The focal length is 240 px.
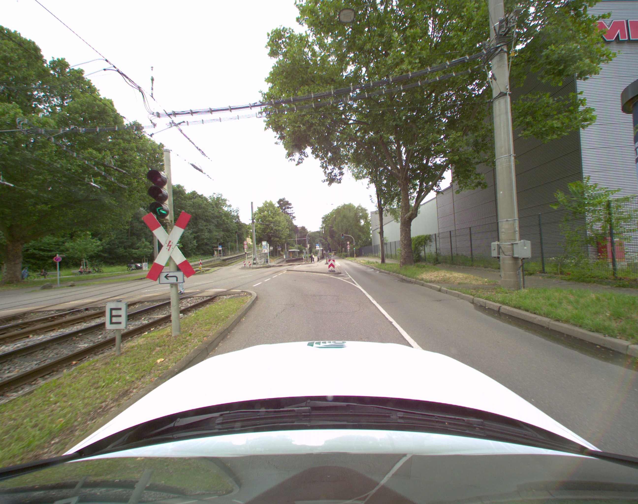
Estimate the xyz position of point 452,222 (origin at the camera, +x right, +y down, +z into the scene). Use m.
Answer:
(12.35, -2.67, 22.83)

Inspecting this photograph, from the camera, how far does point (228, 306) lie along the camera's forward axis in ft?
22.0

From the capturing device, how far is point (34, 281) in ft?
84.2

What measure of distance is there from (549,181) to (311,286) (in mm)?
13738

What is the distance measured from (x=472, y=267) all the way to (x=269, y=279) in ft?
42.0

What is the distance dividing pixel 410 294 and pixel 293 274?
11.1 m

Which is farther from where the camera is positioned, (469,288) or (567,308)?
(469,288)

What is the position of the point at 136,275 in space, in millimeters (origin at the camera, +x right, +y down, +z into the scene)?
(-23608, 3166, 30202)

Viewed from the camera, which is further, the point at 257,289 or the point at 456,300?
the point at 257,289

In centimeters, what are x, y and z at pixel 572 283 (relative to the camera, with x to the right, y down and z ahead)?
(877, 115, 839)

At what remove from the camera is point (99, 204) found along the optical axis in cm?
2541

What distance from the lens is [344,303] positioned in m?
7.52

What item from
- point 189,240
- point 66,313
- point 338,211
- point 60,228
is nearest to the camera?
point 66,313

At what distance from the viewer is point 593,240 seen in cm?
836

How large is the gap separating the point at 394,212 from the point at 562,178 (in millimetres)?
15449

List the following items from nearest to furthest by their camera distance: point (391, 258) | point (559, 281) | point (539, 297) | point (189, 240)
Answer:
1. point (539, 297)
2. point (559, 281)
3. point (391, 258)
4. point (189, 240)

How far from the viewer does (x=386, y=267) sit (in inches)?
775

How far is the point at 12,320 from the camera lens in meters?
8.26

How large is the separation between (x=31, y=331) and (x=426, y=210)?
105 ft

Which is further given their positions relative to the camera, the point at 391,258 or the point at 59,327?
the point at 391,258

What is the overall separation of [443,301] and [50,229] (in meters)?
35.8

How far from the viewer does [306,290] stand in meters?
10.3

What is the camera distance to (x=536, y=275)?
33.6 ft
